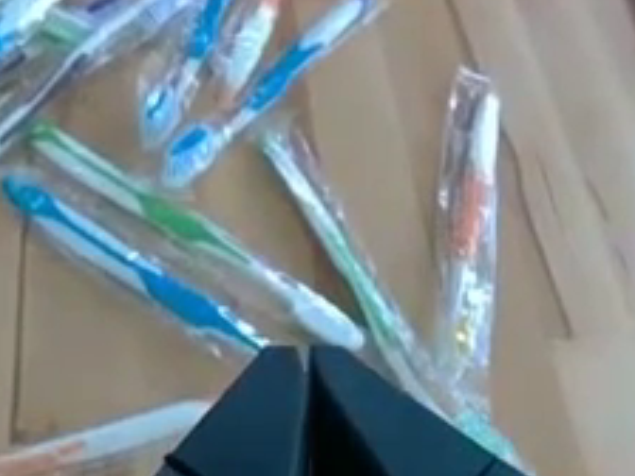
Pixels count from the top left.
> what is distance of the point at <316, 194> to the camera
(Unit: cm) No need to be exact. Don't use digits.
Forty centimetres.
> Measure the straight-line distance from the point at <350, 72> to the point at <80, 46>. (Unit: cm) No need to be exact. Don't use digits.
Thirteen centimetres.
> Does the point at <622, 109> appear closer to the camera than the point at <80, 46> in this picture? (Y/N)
N.
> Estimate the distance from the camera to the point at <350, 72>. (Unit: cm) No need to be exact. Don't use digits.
Forty-six centimetres.
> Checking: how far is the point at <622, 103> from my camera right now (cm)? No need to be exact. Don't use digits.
Fifty centimetres.
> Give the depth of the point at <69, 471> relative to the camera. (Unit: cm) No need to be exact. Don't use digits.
Thirty-one centimetres.
